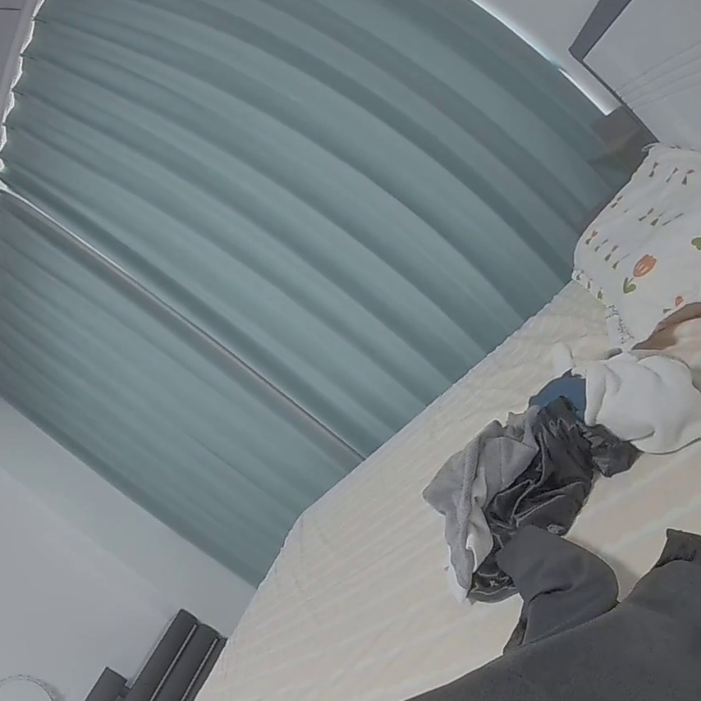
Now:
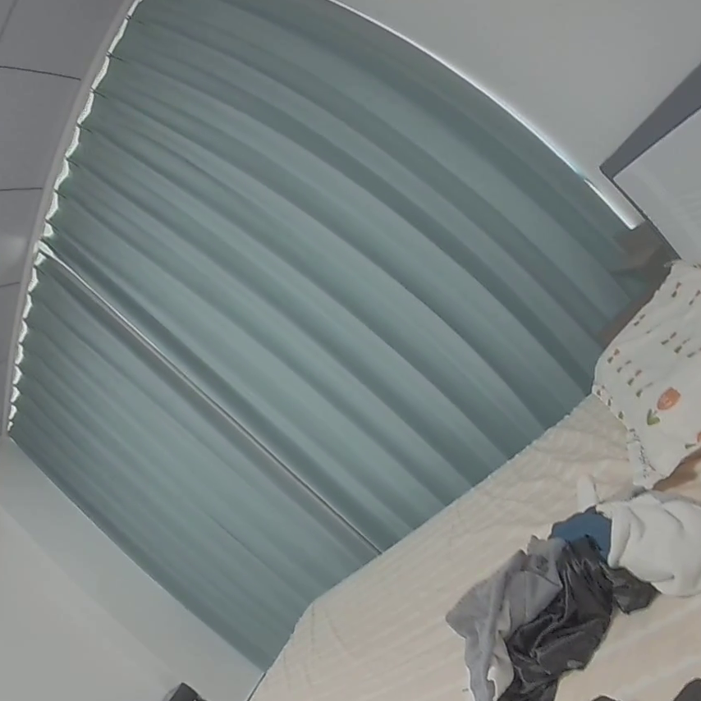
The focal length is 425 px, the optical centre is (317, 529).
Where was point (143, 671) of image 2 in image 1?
[141, 601]
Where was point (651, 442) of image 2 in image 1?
[628, 310]
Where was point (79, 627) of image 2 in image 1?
[74, 565]
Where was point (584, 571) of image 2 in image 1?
[560, 432]
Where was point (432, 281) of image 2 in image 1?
[403, 176]
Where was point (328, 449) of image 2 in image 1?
[306, 357]
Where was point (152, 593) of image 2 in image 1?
[143, 523]
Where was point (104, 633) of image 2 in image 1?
[100, 568]
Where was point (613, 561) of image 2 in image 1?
[590, 419]
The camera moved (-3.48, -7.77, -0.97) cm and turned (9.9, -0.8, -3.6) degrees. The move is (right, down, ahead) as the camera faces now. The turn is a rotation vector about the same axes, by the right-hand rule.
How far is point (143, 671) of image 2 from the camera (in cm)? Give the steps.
Same point in image 1: (141, 601)
Lens distortion: too large to triangulate
Depth ≈ 299.4 cm
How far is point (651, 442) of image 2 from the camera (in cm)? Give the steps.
Same point in image 1: (628, 310)
Lens distortion: too large to triangulate
Depth ≈ 61.0 cm
